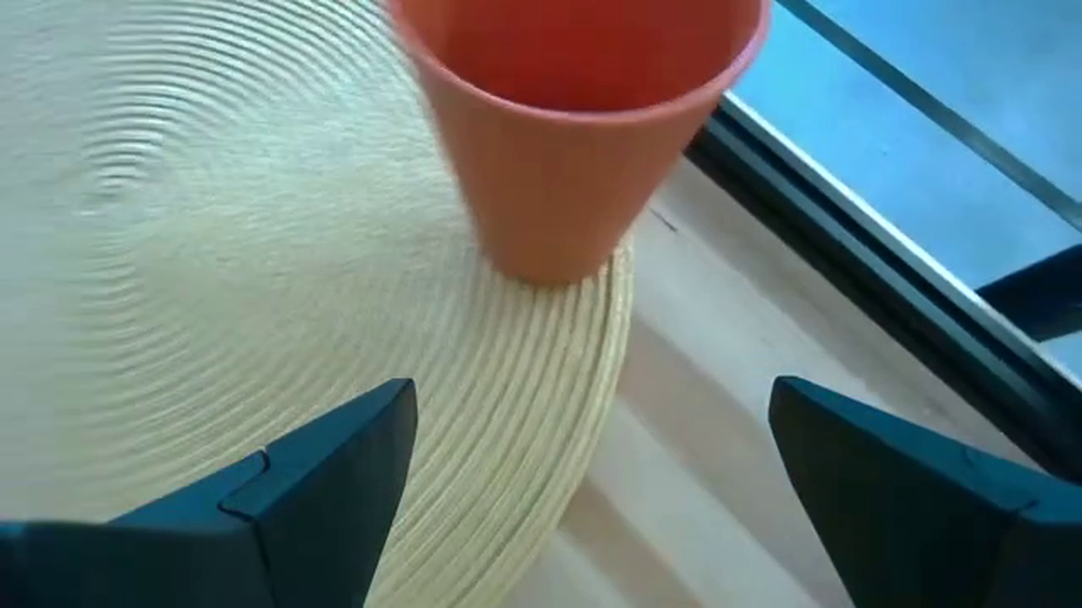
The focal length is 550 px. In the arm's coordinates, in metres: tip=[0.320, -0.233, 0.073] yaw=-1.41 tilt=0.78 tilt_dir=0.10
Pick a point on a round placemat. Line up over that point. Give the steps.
Round placemat: at (245, 272)
Spot straight below the gripper: (572, 456)
Offset right in the image: about -0.112 m
Offset up in the image: about 0.060 m
Image right, in the arm's axes = (cos(yaw), sin(yaw)) = (cos(-1.41), sin(-1.41)) = (0.160, -0.987)
Image up, in the arm's axes = (-sin(yaw), cos(yaw)) = (0.987, 0.160)
Move = offset right * image right + offset up * image up = -0.112 * (0.160, -0.987) + 0.060 * (0.987, 0.160) = (0.041, 0.120) m
Goal = tip + move = (0.320, -0.233) + (0.041, 0.120) = (0.361, -0.113) m
Length of the move = sqrt(0.041^2 + 0.120^2) = 0.127 m
Already lined up (within 0.02 m)? 0.127 >= 0.02, so no
